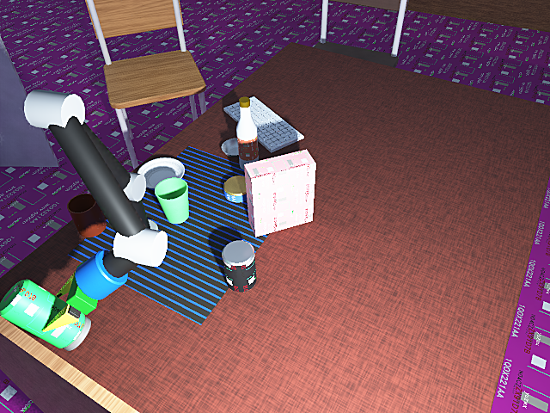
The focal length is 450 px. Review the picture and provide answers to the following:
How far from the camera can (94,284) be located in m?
0.796

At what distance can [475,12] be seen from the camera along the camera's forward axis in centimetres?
357.5

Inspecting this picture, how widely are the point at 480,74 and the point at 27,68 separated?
3132mm

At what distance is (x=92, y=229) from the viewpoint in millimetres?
1185

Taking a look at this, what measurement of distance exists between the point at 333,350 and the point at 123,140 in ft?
6.574

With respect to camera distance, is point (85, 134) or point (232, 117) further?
point (232, 117)

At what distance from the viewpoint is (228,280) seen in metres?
1.054

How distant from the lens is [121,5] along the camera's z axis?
2.096 meters

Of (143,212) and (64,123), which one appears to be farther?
(143,212)

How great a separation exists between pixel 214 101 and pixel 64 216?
1.173 metres

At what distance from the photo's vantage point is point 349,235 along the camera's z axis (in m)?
1.191

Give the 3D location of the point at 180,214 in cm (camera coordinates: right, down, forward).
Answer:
(-25.4, 2.2, 120.4)

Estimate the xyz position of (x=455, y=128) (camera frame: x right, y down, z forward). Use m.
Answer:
(0.609, -0.262, 1.518)

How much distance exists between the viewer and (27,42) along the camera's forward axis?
3481 millimetres

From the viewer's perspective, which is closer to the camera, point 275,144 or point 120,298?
point 120,298

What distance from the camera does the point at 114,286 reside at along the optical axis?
2.650 ft

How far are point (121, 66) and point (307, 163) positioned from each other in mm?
1534

